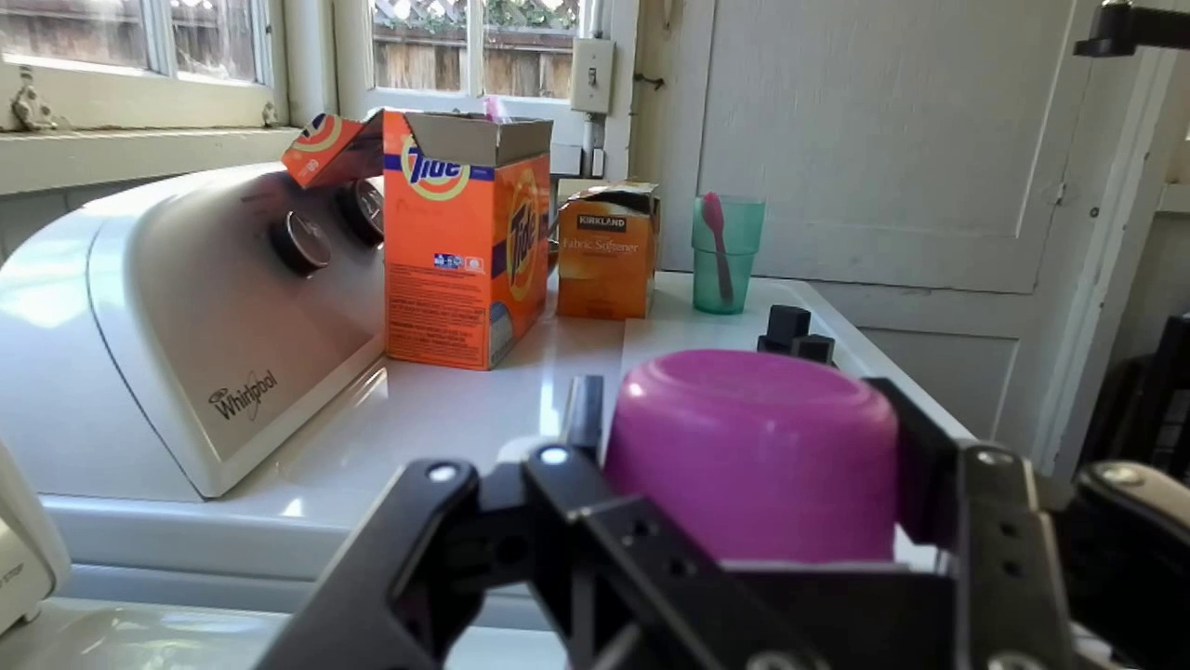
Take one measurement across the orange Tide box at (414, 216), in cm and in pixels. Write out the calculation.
Real size ≈ 21.6 cm
Endpoints: (410, 360), (418, 113)
Size in pixels = √((418 - 410)² + (360 - 113)²) = 247 px
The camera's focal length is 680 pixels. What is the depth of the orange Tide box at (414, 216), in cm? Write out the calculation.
Depth = focal length × real size / size in pixels = 680 × 21.6 / 247 = 59.5 cm
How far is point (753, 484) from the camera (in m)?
0.12
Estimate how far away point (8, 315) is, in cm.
38.6
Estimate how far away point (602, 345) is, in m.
0.71
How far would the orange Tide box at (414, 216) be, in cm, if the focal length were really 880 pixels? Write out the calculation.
Depth = focal length × real size / size in pixels = 880 × 21.6 / 247 = 77.0 cm
